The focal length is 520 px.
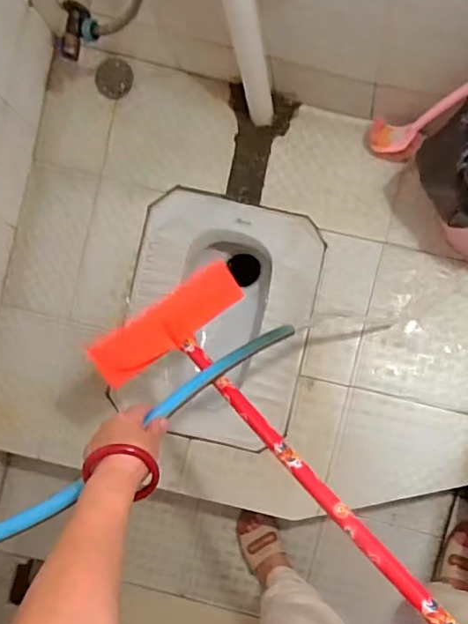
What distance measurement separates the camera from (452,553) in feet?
3.284

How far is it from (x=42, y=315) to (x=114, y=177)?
1.039 feet

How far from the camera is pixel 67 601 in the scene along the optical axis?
0.390m

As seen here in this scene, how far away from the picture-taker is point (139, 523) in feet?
4.002

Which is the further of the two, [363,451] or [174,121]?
[174,121]

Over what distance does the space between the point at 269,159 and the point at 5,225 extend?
536 millimetres

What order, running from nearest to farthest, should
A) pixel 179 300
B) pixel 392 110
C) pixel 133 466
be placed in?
pixel 133 466, pixel 179 300, pixel 392 110

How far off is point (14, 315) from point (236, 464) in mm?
541

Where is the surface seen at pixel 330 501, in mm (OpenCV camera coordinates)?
(108, 214, 544)

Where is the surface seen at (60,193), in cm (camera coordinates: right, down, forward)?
(-33.6, -21.2, 120.3)

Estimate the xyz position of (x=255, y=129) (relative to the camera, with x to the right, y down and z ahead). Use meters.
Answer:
(0.055, -0.343, 1.172)

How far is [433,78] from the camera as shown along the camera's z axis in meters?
0.974

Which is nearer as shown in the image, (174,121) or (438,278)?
(438,278)

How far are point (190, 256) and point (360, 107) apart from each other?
17.29 inches

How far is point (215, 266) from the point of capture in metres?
0.819

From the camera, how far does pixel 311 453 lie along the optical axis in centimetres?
103.5

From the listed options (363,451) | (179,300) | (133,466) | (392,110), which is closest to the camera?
(133,466)

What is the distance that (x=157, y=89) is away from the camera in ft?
4.001

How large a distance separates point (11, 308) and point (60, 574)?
837mm

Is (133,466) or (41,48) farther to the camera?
(41,48)

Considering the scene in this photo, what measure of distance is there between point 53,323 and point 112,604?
82.1cm

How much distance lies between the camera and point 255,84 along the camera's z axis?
3.462ft

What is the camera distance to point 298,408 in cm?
106.0
